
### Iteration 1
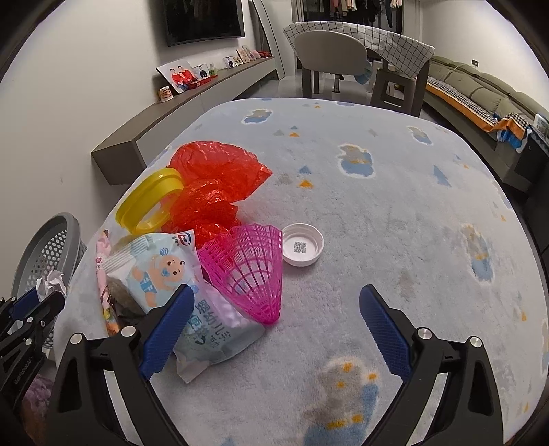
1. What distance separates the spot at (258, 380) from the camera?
In this image, the depth of the spot at (258, 380) is roughly 124 mm.
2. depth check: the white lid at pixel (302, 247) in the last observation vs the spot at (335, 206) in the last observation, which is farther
Ranking the white lid at pixel (302, 247) in the last observation and the spot at (335, 206) in the last observation by depth, the farther comes out as the spot at (335, 206) in the last observation.
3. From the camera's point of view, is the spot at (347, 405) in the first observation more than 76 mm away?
yes

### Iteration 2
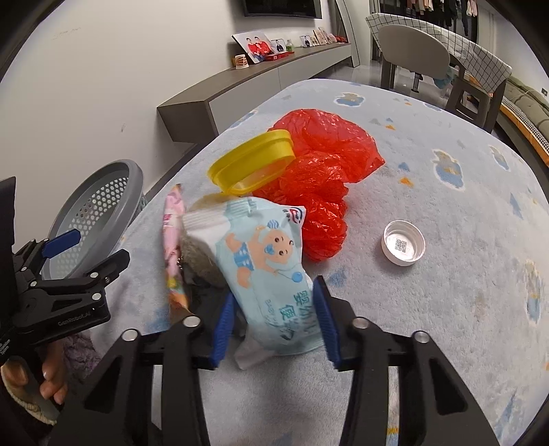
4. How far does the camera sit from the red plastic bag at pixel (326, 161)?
The camera is separated from the red plastic bag at pixel (326, 161) by 136 mm.
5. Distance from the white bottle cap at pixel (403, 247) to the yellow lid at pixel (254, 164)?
As the crow flies, the yellow lid at pixel (254, 164) to the white bottle cap at pixel (403, 247) is 141 mm.
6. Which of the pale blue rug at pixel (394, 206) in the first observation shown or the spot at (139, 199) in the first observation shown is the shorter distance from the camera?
Looking at the pale blue rug at pixel (394, 206) in the first observation shown and the spot at (139, 199) in the first observation shown, what sits nearer the lens is the spot at (139, 199) in the first observation shown.

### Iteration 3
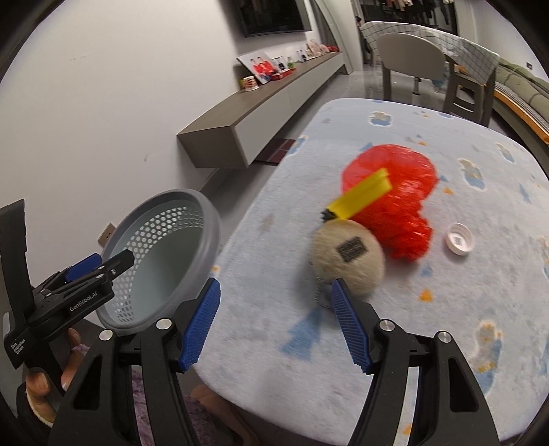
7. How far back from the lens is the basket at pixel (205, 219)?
Seen from the camera, the basket at pixel (205, 219) lies at a depth of 271 mm.
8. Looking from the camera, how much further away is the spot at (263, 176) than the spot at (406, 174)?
Behind the spot at (406, 174), at a greater camera distance, sits the spot at (263, 176), by 884 mm.
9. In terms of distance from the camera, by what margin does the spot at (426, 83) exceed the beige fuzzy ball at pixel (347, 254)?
Compared with the beige fuzzy ball at pixel (347, 254), the spot at (426, 83) is farther from the lens by 1718 mm.
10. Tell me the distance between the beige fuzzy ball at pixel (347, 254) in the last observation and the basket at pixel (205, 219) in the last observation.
The distance separating the beige fuzzy ball at pixel (347, 254) in the last observation and the basket at pixel (205, 219) in the last observation is roughly 188 mm.
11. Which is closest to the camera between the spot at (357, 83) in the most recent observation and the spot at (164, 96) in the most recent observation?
When the spot at (357, 83) in the most recent observation and the spot at (164, 96) in the most recent observation are compared by distance to the camera, the closer is the spot at (164, 96) in the most recent observation.
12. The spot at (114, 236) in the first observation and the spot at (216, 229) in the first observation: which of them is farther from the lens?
Looking at the spot at (114, 236) in the first observation and the spot at (216, 229) in the first observation, the one further back is the spot at (114, 236) in the first observation.
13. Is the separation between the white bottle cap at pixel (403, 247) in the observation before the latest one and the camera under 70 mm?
no
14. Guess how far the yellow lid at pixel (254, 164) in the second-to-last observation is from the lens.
The yellow lid at pixel (254, 164) in the second-to-last observation appears at a camera distance of 133 mm.
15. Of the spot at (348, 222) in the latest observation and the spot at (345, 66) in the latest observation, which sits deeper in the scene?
Of the spot at (348, 222) in the latest observation and the spot at (345, 66) in the latest observation, the one sitting further away is the spot at (345, 66) in the latest observation.
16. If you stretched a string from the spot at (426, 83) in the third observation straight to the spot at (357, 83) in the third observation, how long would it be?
Going straight from the spot at (426, 83) in the third observation to the spot at (357, 83) in the third observation covers 1279 mm.
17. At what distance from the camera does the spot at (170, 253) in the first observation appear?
In camera coordinates, the spot at (170, 253) in the first observation has a depth of 121 mm.
